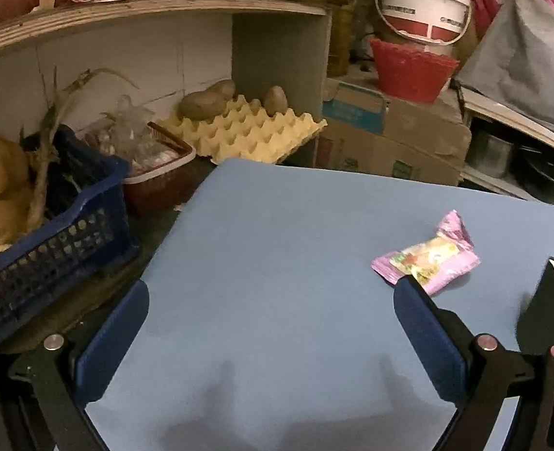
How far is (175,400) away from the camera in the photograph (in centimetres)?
16.6

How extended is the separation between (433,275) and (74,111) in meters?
0.557

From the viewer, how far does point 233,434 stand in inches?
5.98

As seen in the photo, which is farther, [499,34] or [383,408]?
[499,34]

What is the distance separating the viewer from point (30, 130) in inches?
13.28

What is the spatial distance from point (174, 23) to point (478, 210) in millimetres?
647

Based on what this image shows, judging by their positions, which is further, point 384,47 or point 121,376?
point 384,47

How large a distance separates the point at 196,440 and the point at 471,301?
252 millimetres

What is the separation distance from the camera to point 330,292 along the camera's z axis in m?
0.242

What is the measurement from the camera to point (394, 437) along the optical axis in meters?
0.148

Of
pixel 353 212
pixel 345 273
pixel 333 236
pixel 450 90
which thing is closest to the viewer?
pixel 345 273

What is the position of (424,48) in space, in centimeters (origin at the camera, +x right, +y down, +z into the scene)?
(43.1, -49.3, 67.0)

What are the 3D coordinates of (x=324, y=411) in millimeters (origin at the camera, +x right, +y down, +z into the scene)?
(31, 122, 167)

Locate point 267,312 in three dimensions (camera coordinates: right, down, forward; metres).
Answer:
(-0.007, 0.068, 0.227)

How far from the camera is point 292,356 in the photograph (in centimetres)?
19.8

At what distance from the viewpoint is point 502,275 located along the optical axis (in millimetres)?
251

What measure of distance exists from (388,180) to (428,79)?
0.398 metres

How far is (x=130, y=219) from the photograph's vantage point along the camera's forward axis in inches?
15.67

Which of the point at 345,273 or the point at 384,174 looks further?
the point at 384,174

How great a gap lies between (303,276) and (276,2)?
401 millimetres

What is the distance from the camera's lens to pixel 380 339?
0.684 ft

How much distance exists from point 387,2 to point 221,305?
92.0 centimetres

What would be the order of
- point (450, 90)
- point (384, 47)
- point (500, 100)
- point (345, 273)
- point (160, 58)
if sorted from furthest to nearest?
point (450, 90)
point (500, 100)
point (384, 47)
point (160, 58)
point (345, 273)
